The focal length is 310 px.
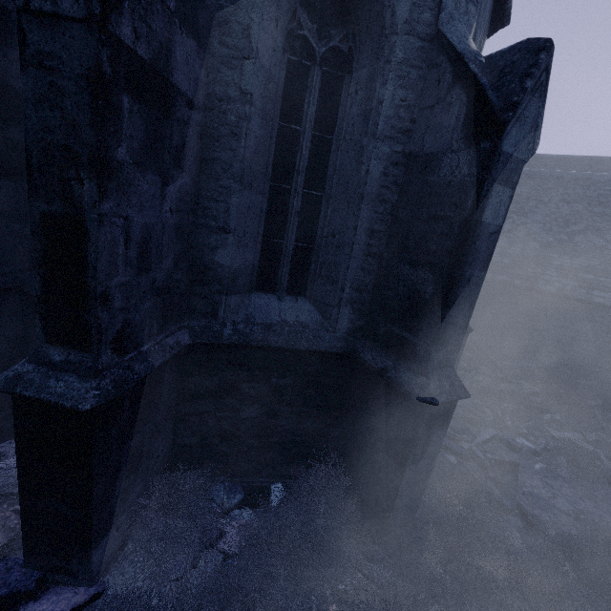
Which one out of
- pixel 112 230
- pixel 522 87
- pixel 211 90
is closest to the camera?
pixel 112 230

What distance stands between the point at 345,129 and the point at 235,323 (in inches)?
102

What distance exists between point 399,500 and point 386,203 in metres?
3.40

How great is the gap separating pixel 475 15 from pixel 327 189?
7.88 ft

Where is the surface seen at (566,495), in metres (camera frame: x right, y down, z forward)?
(4.60, 3.34, 5.38)

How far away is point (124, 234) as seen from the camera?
2.25m

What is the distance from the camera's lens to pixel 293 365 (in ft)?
12.2

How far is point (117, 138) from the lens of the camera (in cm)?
200

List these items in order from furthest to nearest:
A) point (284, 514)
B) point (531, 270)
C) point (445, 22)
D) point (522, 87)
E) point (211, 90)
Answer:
point (531, 270)
point (284, 514)
point (445, 22)
point (211, 90)
point (522, 87)

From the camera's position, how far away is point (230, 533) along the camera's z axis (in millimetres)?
3633

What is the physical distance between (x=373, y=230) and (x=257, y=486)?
3.59m

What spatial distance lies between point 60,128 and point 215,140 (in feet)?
4.70

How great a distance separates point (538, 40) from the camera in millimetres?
2557

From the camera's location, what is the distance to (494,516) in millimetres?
4699

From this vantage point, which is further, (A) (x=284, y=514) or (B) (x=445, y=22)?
(A) (x=284, y=514)

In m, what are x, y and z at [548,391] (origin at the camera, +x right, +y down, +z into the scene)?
(7.26, 2.58, 9.12)

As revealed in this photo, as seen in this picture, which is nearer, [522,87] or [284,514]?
[522,87]

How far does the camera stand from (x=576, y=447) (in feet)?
20.7

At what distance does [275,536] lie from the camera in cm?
346

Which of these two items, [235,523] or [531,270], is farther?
[531,270]

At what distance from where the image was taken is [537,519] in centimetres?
455

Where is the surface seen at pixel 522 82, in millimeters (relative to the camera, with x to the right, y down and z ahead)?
(1798, -1846, 2529)

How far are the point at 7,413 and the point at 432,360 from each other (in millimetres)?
5875
